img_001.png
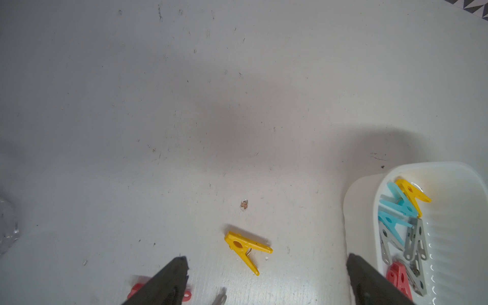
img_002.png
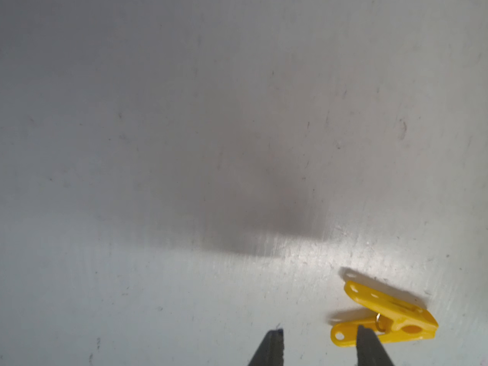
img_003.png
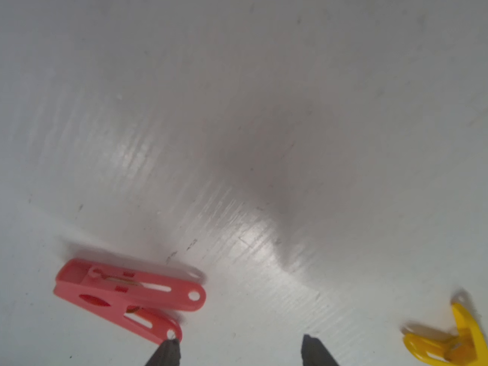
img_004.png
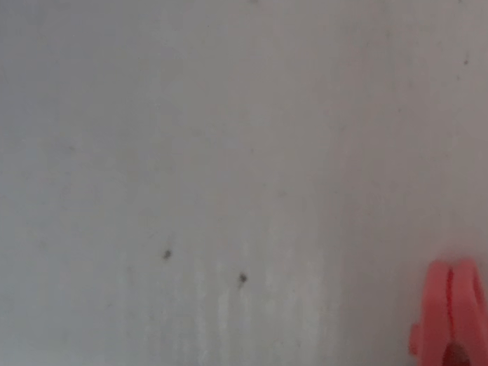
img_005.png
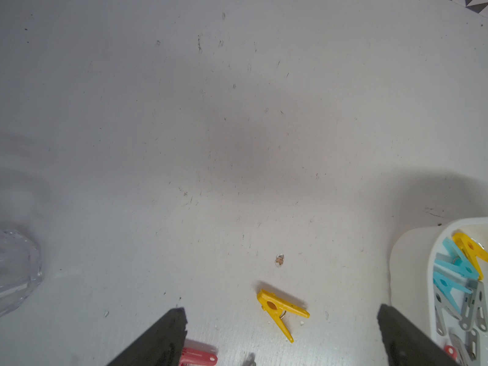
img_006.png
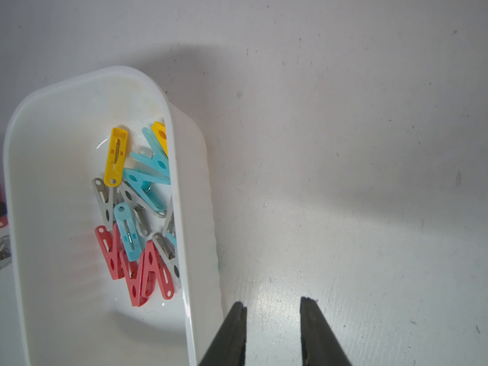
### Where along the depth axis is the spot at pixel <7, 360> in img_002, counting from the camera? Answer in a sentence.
The camera depth at the spot at pixel <7, 360> in img_002 is 15.0cm.

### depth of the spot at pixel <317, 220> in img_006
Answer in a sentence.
Seen from the camera, the spot at pixel <317, 220> in img_006 lies at a depth of 16.8cm.

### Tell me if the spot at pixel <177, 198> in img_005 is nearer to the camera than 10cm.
No

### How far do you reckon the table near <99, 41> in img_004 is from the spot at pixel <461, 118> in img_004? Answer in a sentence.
A straight line from the table near <99, 41> in img_004 to the spot at pixel <461, 118> in img_004 would be 6.5cm long.

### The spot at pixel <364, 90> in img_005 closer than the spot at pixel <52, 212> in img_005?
No

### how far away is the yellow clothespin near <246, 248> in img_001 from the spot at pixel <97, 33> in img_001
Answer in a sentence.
The yellow clothespin near <246, 248> in img_001 lies at a distance from the spot at pixel <97, 33> in img_001 of about 28.2cm.

